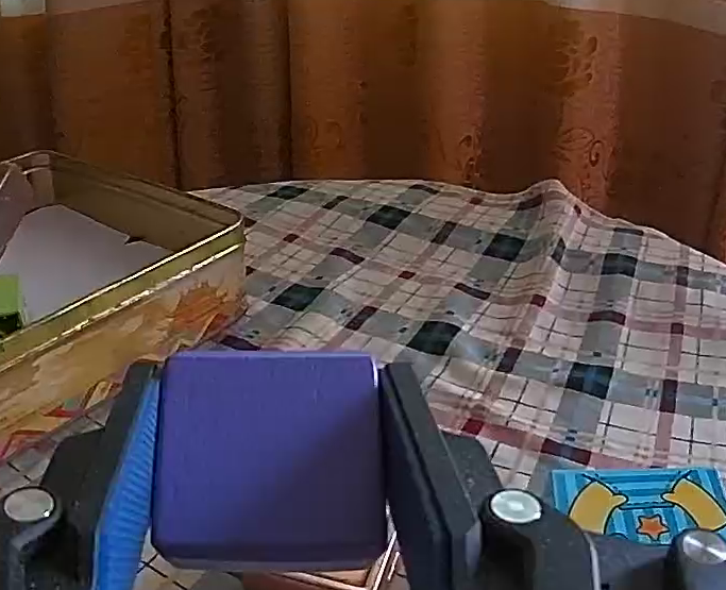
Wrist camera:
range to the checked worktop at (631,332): 32.5 cm
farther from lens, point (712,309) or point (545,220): point (545,220)
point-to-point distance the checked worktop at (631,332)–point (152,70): 67.3 cm
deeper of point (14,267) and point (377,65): point (377,65)
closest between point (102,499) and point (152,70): point (102,499)
